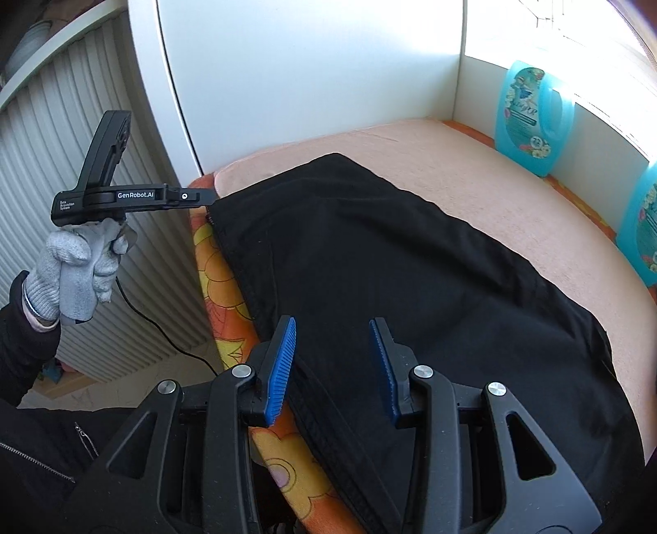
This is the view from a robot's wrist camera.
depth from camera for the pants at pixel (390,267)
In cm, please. 21.2 cm
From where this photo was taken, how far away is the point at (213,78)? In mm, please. 270 mm
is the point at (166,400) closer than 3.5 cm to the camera Nope
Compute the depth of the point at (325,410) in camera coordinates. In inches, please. 5.4 in
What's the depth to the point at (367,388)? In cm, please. 14.8 cm
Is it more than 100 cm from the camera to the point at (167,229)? Nope
